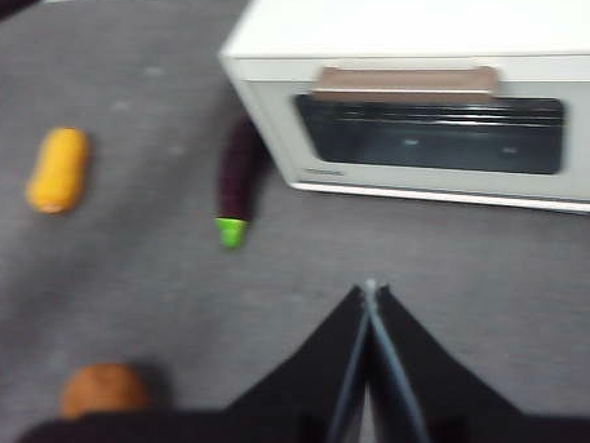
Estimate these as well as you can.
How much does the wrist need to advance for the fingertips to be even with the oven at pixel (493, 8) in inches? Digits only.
13.0
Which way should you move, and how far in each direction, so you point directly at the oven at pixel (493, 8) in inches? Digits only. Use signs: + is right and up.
(3.3, 1.6)
